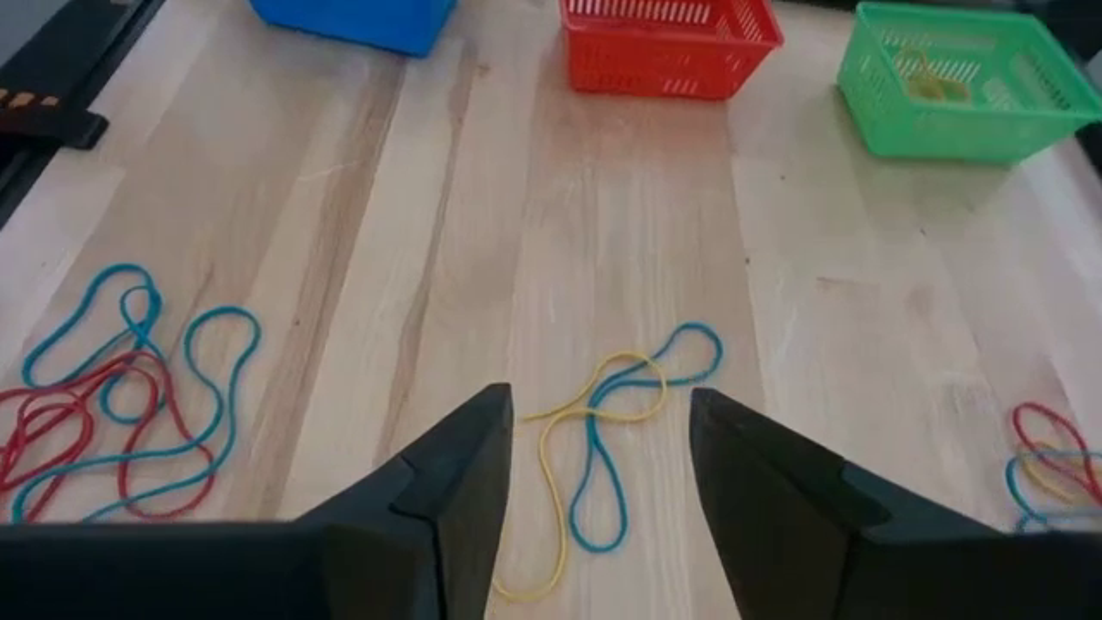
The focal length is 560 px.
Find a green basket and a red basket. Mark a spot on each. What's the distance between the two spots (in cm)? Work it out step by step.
Green basket: pixel (939, 114), depth ≈ 36.5 cm
Red basket: pixel (651, 49), depth ≈ 37.3 cm
Offset in the image plane ≈ 19.5 cm
Depth offset = 37.3 − 36.5 = 0.8 cm
Distance = √(offset in the image plane² + depth offset²) = √(19.5² + 0.8²) = 19.5 cm
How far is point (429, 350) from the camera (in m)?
0.292
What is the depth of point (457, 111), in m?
0.383
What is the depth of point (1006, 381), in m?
0.324
